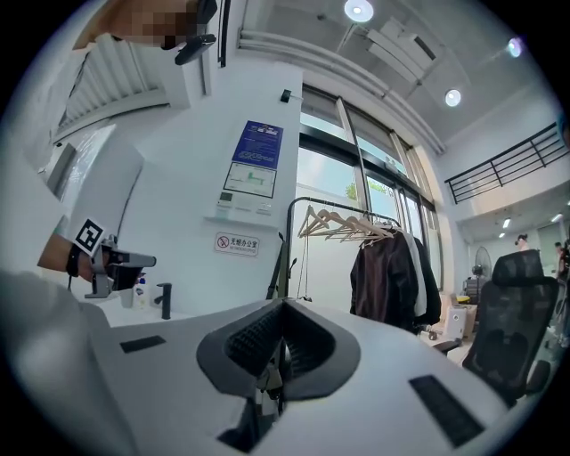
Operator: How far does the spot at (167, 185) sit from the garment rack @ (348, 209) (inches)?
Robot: Around 48.2 in, point to point.
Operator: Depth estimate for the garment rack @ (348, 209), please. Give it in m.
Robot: It's about 0.897 m away.
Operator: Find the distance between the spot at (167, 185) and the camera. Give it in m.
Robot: Around 0.663 m.
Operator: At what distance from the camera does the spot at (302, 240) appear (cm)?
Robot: About 104.6 cm.
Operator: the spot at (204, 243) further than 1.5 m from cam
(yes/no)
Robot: No.
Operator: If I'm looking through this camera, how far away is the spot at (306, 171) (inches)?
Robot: About 55.6 in.
